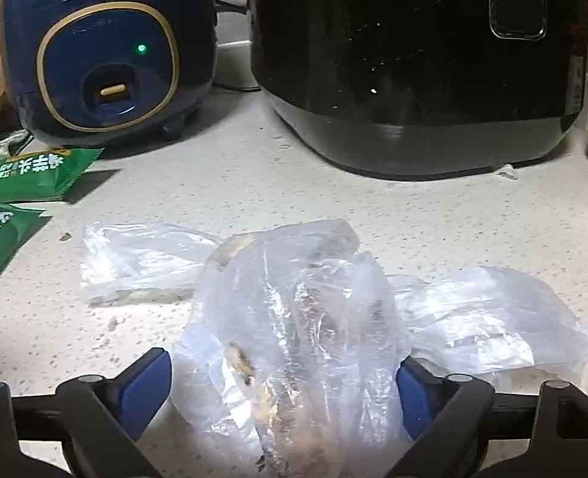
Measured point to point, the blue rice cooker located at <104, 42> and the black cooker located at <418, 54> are 23.2 cm apart.
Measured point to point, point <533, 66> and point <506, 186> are 8.5 cm apart.
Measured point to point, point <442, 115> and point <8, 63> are 37.0 cm apart.
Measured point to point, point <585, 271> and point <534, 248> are 3.3 cm apart.
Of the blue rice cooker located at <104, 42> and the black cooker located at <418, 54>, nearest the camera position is the black cooker.
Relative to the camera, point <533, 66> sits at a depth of 24.7 cm.
